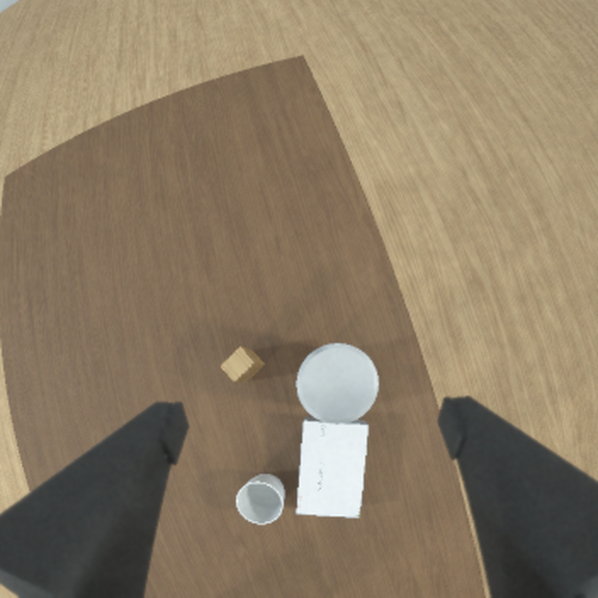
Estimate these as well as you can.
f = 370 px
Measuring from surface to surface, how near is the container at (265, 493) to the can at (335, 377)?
9.4 cm

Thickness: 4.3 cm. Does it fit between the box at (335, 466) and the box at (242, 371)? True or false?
true

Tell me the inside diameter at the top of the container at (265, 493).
4.6 cm

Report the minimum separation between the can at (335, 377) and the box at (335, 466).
0.9 cm

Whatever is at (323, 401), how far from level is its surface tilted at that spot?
0°

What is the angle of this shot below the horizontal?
78°

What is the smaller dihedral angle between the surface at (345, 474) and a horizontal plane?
0°

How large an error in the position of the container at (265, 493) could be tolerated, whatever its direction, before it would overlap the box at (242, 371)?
10.6 cm

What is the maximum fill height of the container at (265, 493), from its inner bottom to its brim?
4.1 cm

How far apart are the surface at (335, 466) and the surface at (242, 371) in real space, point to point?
13.7 cm

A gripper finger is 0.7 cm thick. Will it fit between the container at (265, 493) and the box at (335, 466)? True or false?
true

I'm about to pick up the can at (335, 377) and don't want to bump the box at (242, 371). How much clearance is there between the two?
4.7 cm

